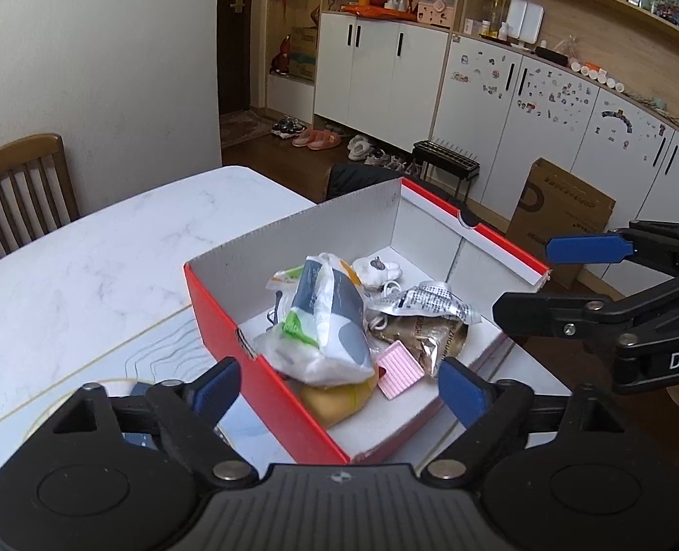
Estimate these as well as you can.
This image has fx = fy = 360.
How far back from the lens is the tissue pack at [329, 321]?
Approximately 24.8 cm

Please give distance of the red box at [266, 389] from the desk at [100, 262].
Approximately 34.9 cm

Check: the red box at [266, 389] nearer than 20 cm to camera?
No

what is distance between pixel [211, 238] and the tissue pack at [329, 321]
Approximately 30.3 cm

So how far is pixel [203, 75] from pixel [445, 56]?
Approximately 127.5 cm

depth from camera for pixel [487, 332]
Approximately 39.9 cm

